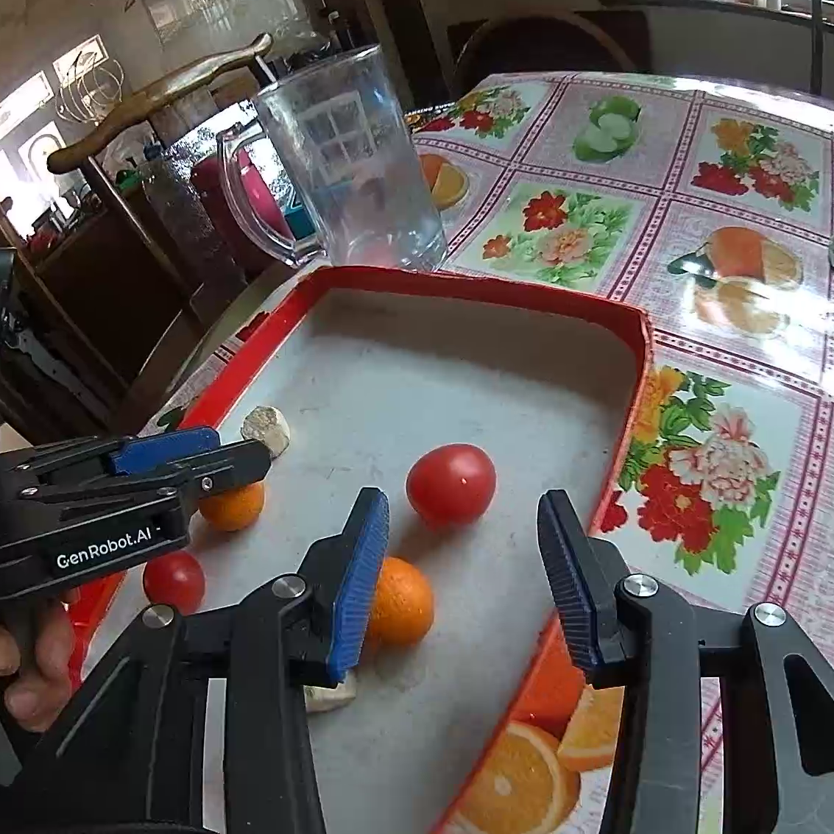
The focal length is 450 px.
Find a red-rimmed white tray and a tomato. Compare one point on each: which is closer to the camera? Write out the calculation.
Red-rimmed white tray: at (485, 297), depth ≈ 22.7 cm
Tomato: at (451, 483), depth ≈ 15.6 cm
Comparison: 15.6 < 22.7
Answer: tomato
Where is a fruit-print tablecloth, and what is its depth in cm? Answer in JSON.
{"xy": [704, 187], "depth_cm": 25.7}
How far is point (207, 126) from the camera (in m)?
0.52
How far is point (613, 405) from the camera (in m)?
0.19
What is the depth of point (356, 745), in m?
0.12
